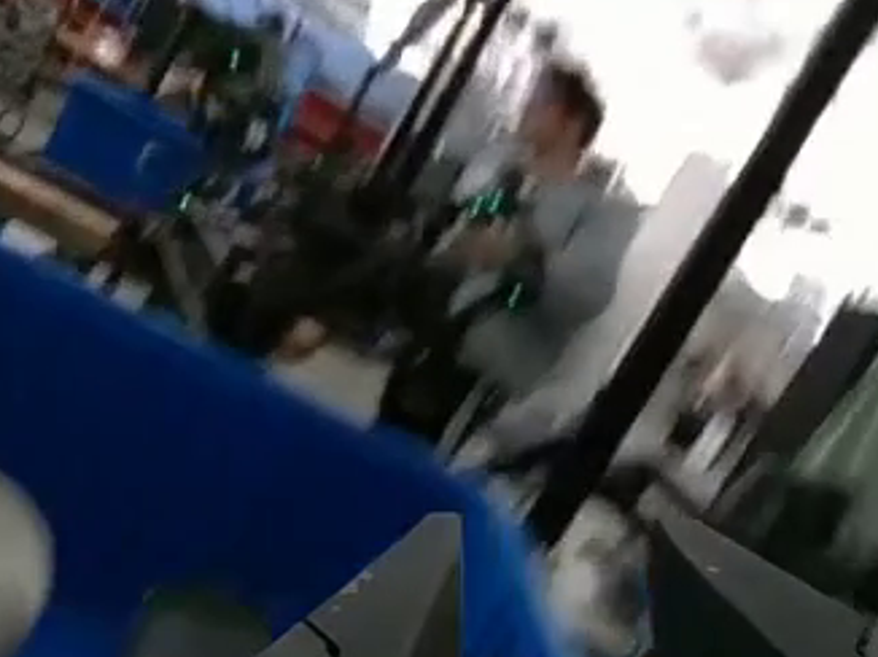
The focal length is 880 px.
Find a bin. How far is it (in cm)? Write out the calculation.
Position in the image: (119, 144)
Edge pixels: (60, 113), (192, 179)
Size in pixels = √((192 − 60)² + (179 − 113)²) = 148 px
Actual size ≈ 33.6 cm
Distance = focal length × actual size ÷ size in pixels = 880 × 33.6 ÷ 148 = 199.8 cm
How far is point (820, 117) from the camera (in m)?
0.82
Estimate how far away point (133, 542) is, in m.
0.59
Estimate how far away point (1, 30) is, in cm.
510.4
